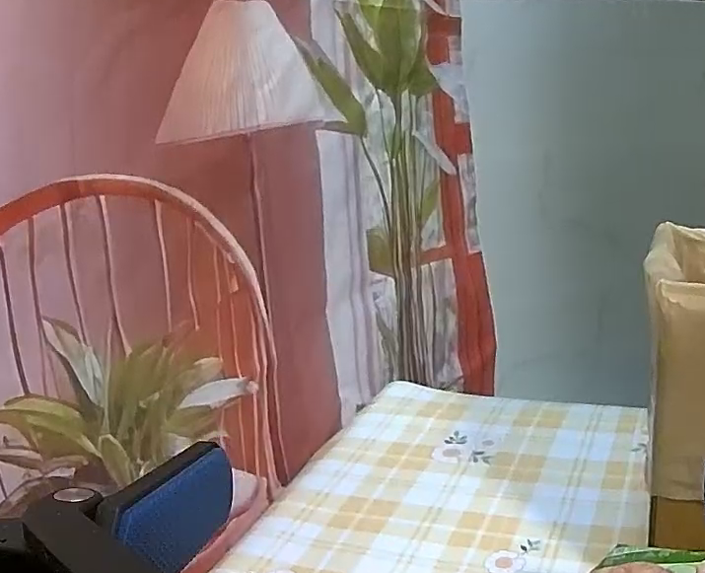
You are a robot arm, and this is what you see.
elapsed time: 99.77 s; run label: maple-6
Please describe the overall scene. A surface covered with a yellow and white checked cloth with flowers stands in front of a printed backdrop showing a lamp, a chair and leafy plants. A tan, open-topped container is at the right edge, beside a plain grey-green wall. Part of a black and blue gripper shows in the lower left corner.
Based on this photo, what's the distance between the table at (423, 496) and the spot at (638, 380)? About 1.199 meters
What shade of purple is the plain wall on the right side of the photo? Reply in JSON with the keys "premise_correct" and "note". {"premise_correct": false, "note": "The plain wall on the right is not purple; it is a muted grey-green."}
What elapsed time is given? The elapsed time is 99.77 s.
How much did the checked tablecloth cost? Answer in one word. Unknown
Need depth of the spot at (214, 410) from the camera. About 0.622 meters
how far away is the table at (423, 496) from the camera in this shot About 0.608 meters
